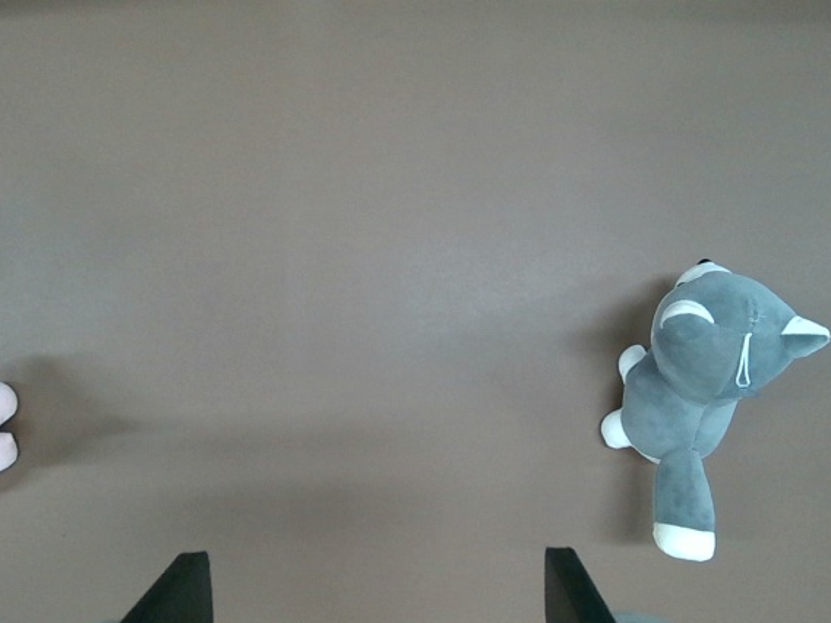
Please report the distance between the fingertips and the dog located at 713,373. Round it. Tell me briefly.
Close to 0.41 m.

